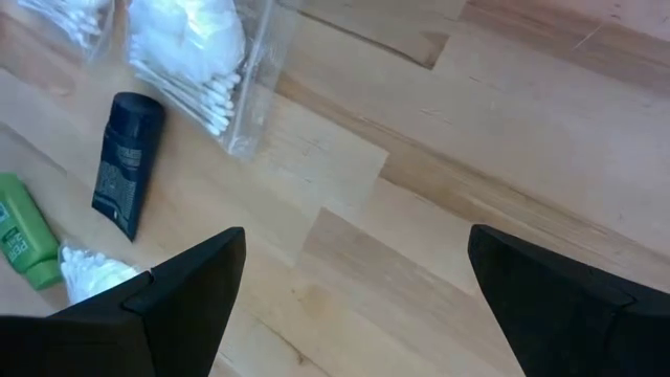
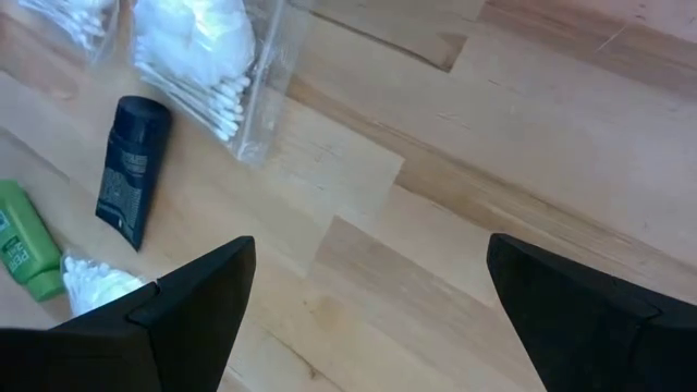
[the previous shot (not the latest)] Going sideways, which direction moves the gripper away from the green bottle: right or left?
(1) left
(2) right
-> 2
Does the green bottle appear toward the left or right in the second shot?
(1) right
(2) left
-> 2
